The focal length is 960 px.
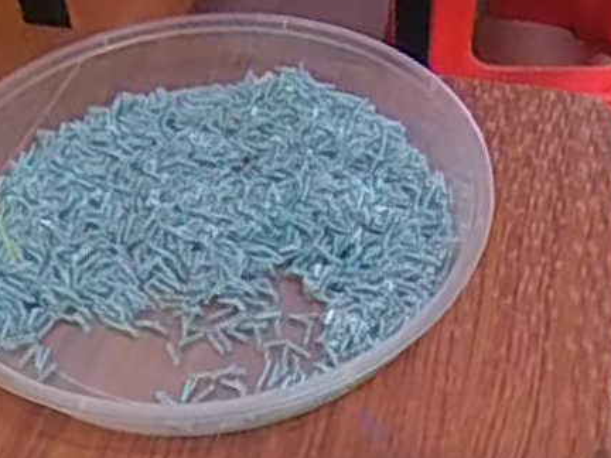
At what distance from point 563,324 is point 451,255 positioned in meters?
0.054

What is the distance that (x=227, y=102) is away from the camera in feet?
1.613

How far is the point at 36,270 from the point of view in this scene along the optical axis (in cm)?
40.2

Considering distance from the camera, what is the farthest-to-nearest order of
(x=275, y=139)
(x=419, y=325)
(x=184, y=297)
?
(x=275, y=139)
(x=184, y=297)
(x=419, y=325)

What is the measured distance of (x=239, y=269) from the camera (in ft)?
1.323

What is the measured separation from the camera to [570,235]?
1.380 feet

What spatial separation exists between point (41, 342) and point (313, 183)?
13.3 cm

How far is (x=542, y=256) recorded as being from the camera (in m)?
0.413

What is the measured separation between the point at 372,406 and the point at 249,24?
217 millimetres

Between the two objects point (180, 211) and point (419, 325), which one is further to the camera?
point (180, 211)

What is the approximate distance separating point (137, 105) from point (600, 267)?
0.784ft

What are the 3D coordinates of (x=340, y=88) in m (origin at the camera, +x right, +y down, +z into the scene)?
(0.018, -0.073, 0.492)

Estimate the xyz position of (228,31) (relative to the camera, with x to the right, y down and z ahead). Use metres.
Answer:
(-0.039, -0.102, 0.495)

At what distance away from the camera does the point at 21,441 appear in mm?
362

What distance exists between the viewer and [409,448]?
0.350 m

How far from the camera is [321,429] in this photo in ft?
1.165

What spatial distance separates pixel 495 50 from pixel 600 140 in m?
1.254

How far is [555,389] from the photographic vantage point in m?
0.368

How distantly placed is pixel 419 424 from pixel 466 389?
0.025m

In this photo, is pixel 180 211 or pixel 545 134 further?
pixel 545 134

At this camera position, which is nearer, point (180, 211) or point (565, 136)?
point (180, 211)

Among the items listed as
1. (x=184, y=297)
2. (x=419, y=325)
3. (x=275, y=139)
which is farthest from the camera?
(x=275, y=139)

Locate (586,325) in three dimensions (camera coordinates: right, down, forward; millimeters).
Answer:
(115, 40, 387)
